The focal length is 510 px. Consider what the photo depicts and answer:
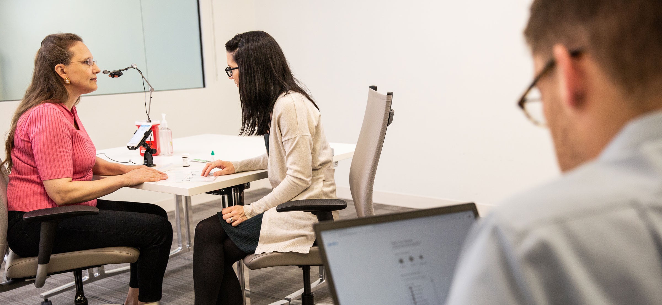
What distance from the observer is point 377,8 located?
406 centimetres

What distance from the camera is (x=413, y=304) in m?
0.80

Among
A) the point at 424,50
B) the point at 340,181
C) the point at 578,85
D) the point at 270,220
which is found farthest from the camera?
the point at 340,181

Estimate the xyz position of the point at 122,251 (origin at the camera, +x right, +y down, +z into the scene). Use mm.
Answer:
(-773, 368, 1893)

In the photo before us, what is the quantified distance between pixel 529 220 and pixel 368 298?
0.48 meters

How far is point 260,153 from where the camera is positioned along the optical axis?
2473 mm

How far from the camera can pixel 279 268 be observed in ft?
9.75

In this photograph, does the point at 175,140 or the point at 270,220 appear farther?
the point at 175,140

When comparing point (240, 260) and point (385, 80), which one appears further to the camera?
point (385, 80)

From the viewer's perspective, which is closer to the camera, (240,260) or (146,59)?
(240,260)

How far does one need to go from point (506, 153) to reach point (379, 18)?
4.72 ft

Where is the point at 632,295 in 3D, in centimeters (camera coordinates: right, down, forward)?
(23, 11, 39)

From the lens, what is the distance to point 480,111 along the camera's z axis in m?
3.70

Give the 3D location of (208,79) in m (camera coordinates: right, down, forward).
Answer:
(-1.08, -0.64, 4.49)

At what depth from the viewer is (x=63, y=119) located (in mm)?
1889

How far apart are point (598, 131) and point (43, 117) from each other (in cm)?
191

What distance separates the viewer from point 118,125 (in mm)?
3805

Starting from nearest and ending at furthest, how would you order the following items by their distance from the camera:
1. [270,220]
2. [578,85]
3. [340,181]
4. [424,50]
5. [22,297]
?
1. [578,85]
2. [270,220]
3. [22,297]
4. [424,50]
5. [340,181]

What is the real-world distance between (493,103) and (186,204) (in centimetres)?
222

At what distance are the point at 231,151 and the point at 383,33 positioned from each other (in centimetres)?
199

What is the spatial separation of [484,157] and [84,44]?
108 inches

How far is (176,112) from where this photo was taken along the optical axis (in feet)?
13.8

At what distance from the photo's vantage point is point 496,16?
11.5ft
